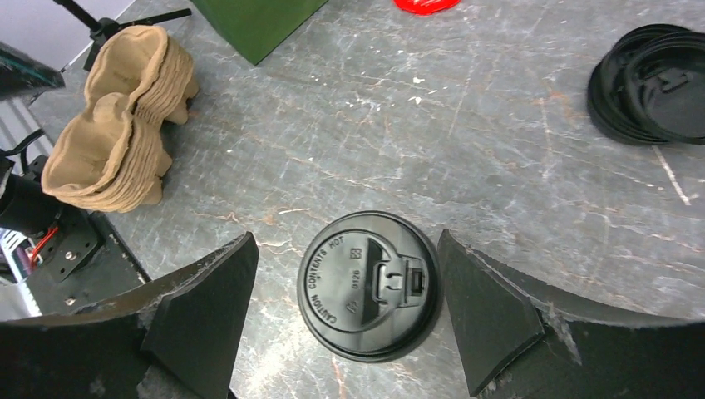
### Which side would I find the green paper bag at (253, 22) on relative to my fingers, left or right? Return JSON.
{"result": "left"}

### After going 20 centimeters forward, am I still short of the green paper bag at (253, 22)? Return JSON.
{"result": true}

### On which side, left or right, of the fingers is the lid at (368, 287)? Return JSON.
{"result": "right"}

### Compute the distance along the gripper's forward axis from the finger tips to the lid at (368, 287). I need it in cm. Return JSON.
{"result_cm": 1.0}

